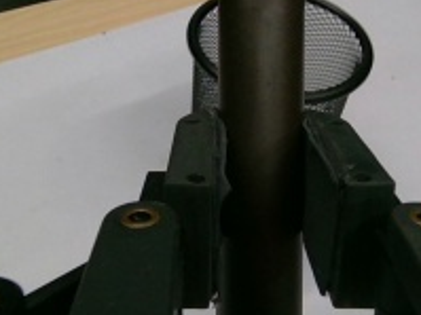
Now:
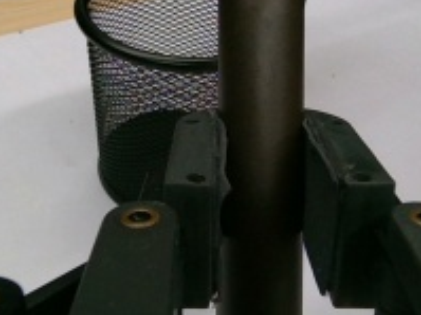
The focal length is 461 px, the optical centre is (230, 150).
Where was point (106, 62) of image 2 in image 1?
[217, 91]
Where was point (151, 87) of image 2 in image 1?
hidden
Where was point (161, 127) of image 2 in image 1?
hidden
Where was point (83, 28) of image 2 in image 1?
[199, 62]
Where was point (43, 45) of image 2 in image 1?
[126, 47]
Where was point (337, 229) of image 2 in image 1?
on the gripper
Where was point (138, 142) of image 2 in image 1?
hidden
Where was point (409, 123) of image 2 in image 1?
out of view
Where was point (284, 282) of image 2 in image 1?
on the gripper
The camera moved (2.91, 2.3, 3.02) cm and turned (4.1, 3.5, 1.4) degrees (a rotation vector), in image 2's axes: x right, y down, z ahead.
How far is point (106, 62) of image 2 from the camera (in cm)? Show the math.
In image 1: (217, 91)
Lens distortion: small
With the camera's turn undone = (217, 91) rotated by (-4.1, -3.5, -1.4) degrees = (188, 125)
Shift in x = 188 - 106 = 82 px
Pixels from centre = 188 - 230 = -42 px
Depth = (focal length * move right - pixels from centre * move ahead) / shift = (461 * 2.91 - (-42) * 3.02) / 82 = (1341.51 - (-126.84)) / 82 = 1468.35 / 82 = 17.9 cm
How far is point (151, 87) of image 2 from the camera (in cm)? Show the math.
In image 1: hidden, so can't triangulate
Depth by eye: about 17.6 cm
